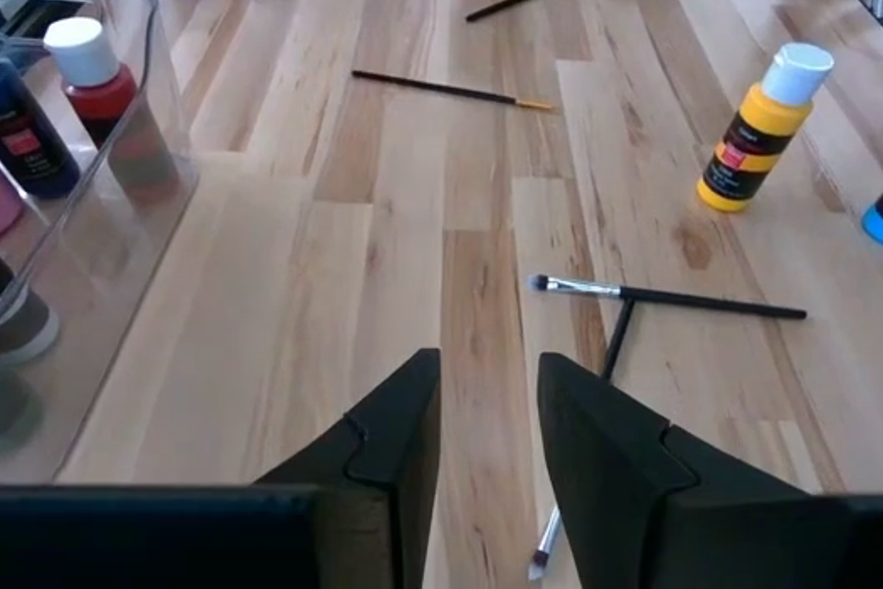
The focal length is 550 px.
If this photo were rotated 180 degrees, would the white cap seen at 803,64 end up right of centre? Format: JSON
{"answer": "no"}
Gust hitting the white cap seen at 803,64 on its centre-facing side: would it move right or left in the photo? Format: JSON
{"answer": "right"}
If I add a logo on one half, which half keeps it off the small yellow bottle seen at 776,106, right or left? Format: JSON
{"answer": "left"}
